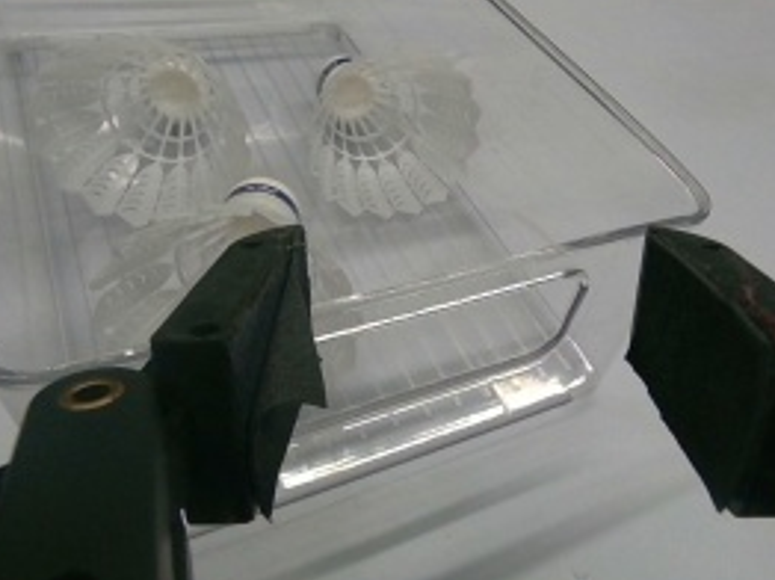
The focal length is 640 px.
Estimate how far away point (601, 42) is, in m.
0.393
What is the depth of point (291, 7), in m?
0.354
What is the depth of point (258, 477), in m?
0.083
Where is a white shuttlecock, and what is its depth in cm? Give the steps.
Pixel: (397, 110)
Opposite edges: (315, 139), (477, 139)
Apparent span = 477 - 315 = 162 px
Actual span: about 6.5 cm
Distance from the camera = focal length * actual span / apparent span = 640 * 6.5 / 162 = 25.7 cm
